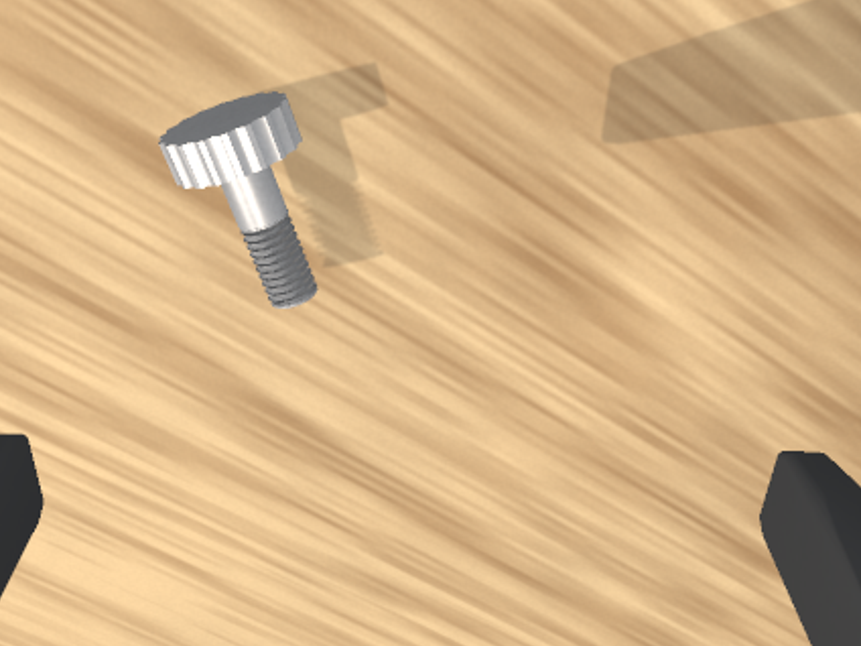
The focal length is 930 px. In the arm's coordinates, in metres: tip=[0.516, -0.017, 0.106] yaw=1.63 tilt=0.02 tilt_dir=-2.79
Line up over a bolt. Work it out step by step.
Bolt: pixel (252, 191)
Where the gripper would land: (412, 203)
Gap right in the image ≈ -0.023 m
Gap up in the image ≈ 0.006 m
Image right, in the arm's axes = (cos(yaw), sin(yaw)) = (cos(1.63), sin(1.63)) = (-0.059, 0.998)
Image up, in the arm's axes = (-sin(yaw), cos(yaw)) = (-0.998, -0.059)
Move = gap right × image right + gap up × image up = -0.023 × (-0.059, 0.998) + 0.006 × (-0.998, -0.059) = (-0.005, -0.023) m
Goal = tip + move = (0.516, -0.017) + (-0.005, -0.023) = (0.511, -0.040) m
Length of the move = √((-0.005)² + (-0.023)²) = 0.024 m
Lined up before moving (within 0.02 m)? 0.024 ≥ 0.02, so no
